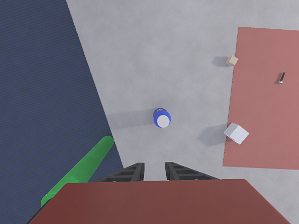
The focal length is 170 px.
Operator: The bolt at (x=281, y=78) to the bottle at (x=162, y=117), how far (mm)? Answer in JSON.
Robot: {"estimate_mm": 408}
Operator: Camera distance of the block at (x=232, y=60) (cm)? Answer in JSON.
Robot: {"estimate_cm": 50.5}
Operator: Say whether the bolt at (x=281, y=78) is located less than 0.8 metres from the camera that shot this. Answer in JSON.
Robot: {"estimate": true}
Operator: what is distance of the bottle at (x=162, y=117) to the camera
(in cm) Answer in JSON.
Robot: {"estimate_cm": 42.6}
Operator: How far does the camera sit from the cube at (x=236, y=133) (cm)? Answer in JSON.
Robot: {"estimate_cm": 51.0}
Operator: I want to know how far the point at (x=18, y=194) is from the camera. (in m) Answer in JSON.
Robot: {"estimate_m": 1.332}
